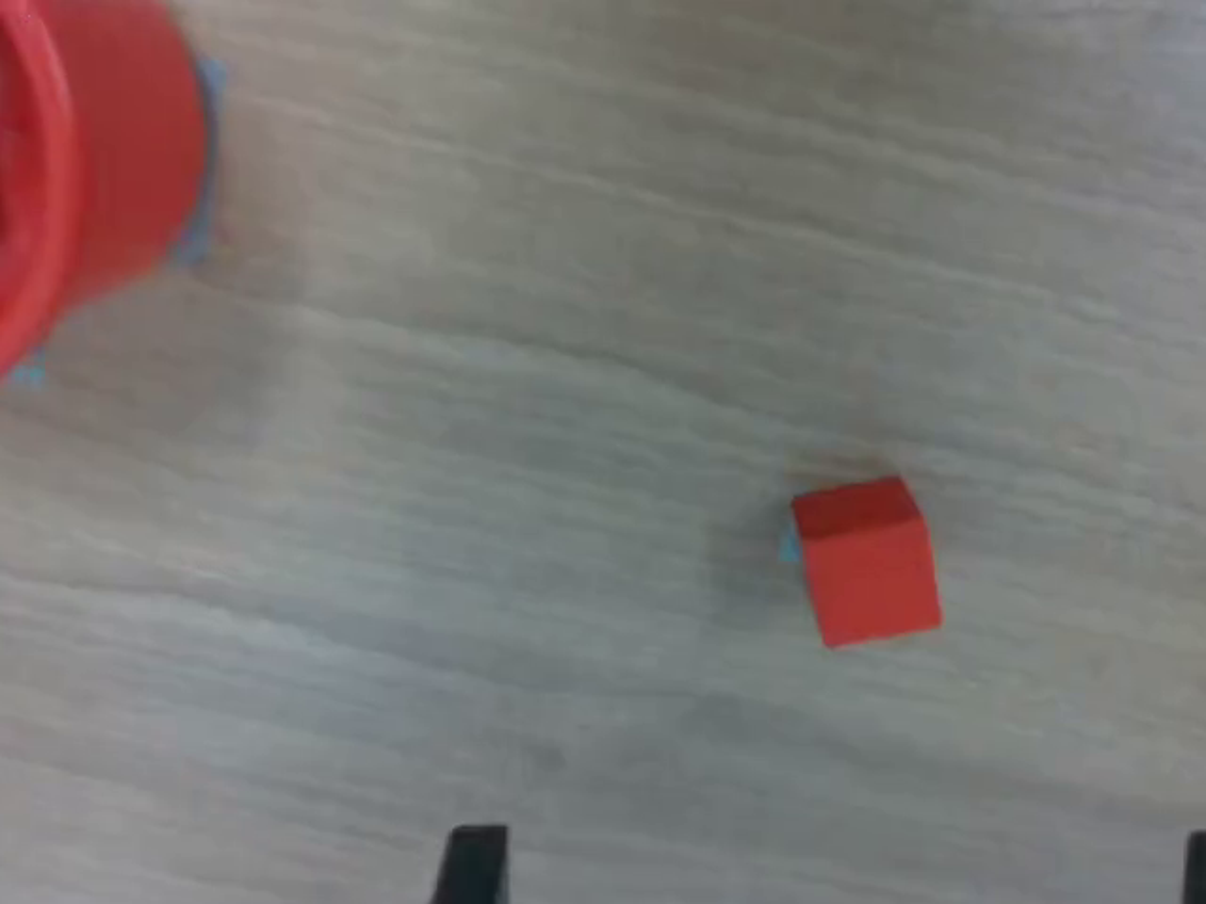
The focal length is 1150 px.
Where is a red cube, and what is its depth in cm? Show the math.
Location: (863, 535)
Opposite edges: (852, 484), (883, 637)
Apparent span = √((883 − 852)² + (637 − 484)²) = 156 px
Real span ≈ 3.4 cm
Distance = focal length × real span / apparent span = 1150 × 3.4 / 156 = 25.1 cm
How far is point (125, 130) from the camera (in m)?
0.19
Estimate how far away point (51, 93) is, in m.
0.17
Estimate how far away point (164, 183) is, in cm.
21.8
